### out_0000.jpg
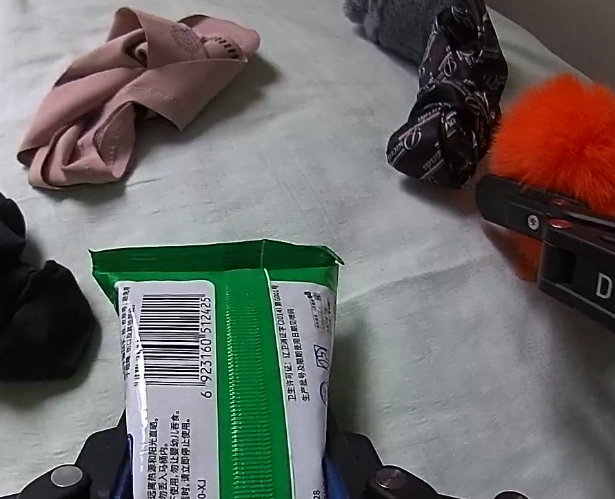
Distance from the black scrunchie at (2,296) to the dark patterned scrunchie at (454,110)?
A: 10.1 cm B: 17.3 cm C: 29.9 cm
B: 17.3 cm

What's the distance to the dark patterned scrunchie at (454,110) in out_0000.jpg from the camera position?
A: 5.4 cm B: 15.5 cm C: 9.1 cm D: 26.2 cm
B: 15.5 cm

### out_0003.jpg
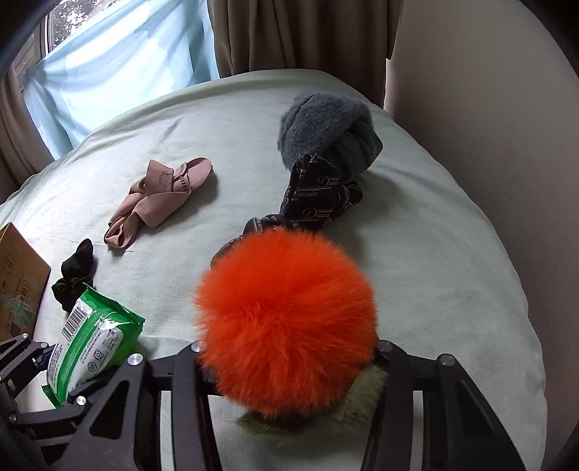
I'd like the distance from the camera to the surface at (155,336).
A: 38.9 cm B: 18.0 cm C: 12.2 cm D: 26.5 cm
C: 12.2 cm

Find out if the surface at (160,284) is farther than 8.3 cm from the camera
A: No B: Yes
B: Yes

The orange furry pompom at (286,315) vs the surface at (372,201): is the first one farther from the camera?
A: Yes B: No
B: No

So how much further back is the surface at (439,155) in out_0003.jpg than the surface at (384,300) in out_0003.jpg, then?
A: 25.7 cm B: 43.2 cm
A: 25.7 cm

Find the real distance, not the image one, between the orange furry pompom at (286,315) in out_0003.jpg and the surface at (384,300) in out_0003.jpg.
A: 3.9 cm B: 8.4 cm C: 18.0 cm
B: 8.4 cm

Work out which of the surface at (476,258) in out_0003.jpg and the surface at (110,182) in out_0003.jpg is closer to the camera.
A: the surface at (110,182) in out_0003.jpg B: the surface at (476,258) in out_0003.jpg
B: the surface at (476,258) in out_0003.jpg

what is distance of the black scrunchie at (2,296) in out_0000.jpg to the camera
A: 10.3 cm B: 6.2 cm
A: 10.3 cm

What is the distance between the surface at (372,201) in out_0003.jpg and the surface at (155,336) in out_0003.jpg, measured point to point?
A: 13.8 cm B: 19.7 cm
B: 19.7 cm

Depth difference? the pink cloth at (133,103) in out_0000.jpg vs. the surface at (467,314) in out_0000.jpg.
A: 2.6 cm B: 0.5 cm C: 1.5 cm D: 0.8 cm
A: 2.6 cm

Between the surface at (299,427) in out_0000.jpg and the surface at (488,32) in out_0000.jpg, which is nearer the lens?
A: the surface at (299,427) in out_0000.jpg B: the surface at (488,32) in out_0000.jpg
A: the surface at (299,427) in out_0000.jpg

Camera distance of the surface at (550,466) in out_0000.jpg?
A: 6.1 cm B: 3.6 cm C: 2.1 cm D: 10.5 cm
D: 10.5 cm

